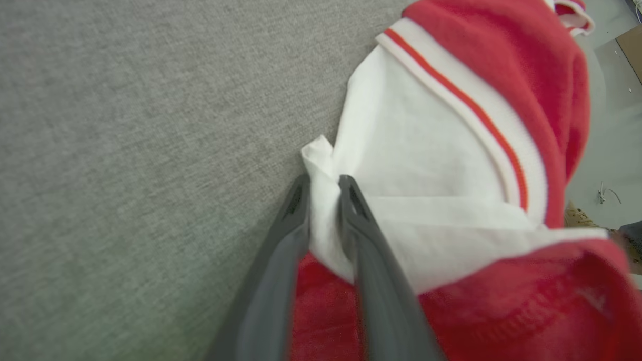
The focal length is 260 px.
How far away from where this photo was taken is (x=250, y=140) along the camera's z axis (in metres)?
0.092

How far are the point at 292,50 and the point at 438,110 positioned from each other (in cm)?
6.5

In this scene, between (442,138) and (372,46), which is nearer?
(442,138)

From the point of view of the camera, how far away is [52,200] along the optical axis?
0.218ft

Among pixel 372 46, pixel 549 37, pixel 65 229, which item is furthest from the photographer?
pixel 372 46

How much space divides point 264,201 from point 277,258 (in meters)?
0.027

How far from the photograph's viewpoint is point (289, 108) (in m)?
0.101

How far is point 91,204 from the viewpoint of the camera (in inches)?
2.75

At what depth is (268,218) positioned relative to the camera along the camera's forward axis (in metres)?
0.090

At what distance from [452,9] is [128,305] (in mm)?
161

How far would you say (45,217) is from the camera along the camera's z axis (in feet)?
0.214

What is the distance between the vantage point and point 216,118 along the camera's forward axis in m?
0.088

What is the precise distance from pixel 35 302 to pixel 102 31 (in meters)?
0.083

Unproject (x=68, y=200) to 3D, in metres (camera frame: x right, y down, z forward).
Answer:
(-0.070, 0.006, 0.068)

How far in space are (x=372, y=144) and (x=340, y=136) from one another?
1.4 centimetres

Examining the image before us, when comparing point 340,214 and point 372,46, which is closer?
point 340,214

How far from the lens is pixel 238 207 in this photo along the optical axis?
8.7 centimetres

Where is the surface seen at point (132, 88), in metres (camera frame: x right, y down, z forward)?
(-0.061, -0.030, 0.079)

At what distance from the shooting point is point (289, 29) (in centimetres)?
10.8

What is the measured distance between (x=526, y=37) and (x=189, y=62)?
130mm

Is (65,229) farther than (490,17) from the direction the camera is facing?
No

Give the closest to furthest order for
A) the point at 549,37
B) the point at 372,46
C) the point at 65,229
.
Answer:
1. the point at 65,229
2. the point at 549,37
3. the point at 372,46

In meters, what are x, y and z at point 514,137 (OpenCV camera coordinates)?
(0.070, -0.016, 0.092)
